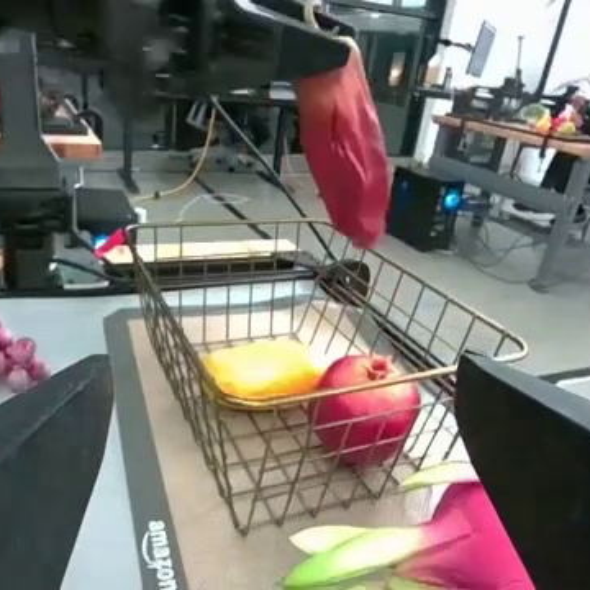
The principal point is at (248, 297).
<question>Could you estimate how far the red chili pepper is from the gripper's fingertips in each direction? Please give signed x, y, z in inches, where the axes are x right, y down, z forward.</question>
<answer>(1.7, -3.8, 6.4)</answer>
